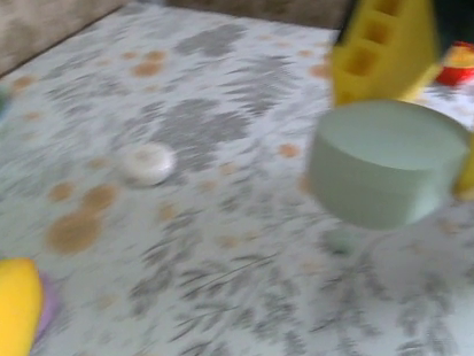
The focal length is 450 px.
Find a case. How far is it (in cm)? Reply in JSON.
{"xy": [388, 164], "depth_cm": 11.8}
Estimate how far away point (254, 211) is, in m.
0.389
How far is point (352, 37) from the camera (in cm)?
16.2
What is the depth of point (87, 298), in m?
0.322
